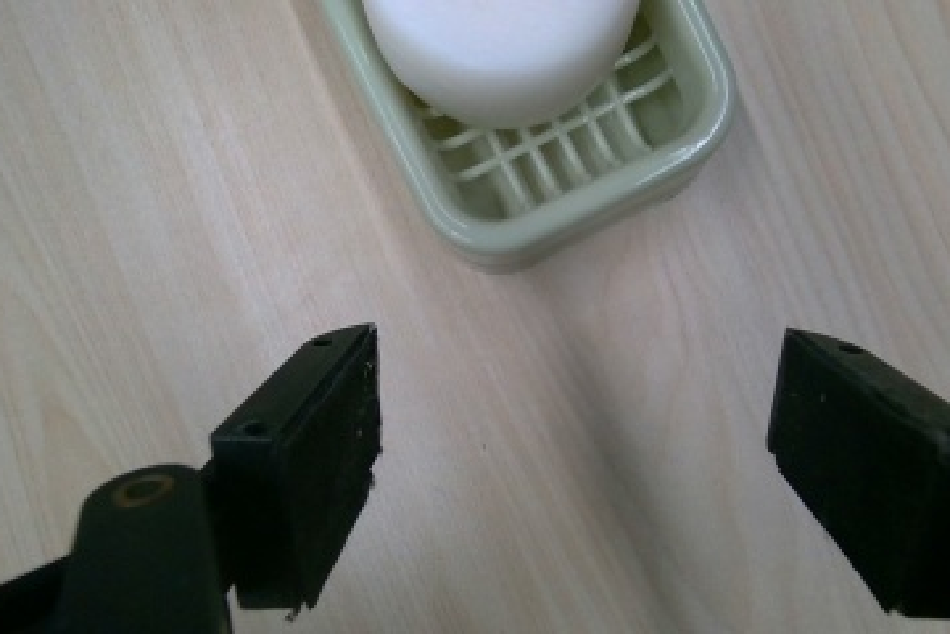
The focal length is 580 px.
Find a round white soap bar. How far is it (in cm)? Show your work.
Pixel: (502, 59)
Opposite edges: (389, 63), (613, 63)
Apparent size = 613 − 389 = 224 px
True size ≈ 5.1 cm
Depth = focal length × true size ÷ apparent size = 580 × 5.1 ÷ 224 = 13.2 cm
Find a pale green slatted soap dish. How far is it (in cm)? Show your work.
Pixel: (521, 188)
Opposite edges: (386, 134), (724, 134)
Apparent size = 724 − 386 = 338 px
True size ≈ 8.2 cm
Depth = focal length × true size ÷ apparent size = 580 × 8.2 ÷ 338 = 14.1 cm
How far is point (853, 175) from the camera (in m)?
0.171
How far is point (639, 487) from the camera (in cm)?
17.2
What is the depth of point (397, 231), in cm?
17.5
